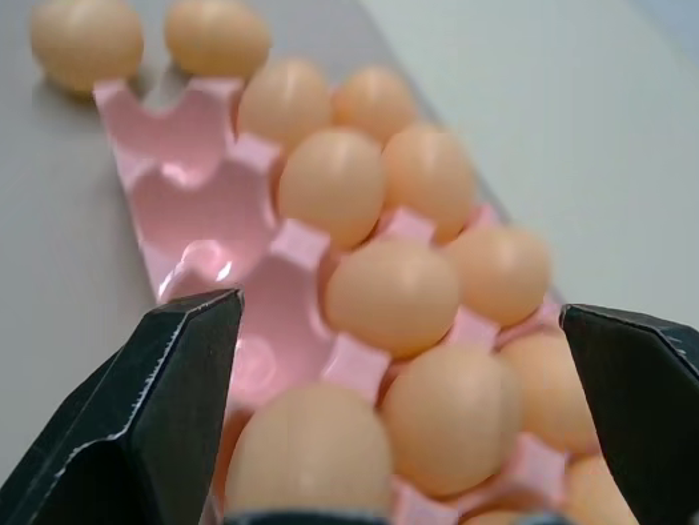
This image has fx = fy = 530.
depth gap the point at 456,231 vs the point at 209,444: 13 centimeters
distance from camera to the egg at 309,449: 12 centimeters
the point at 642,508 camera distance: 8 centimeters
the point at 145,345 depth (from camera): 7 centimeters
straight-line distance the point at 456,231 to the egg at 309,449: 12 centimeters
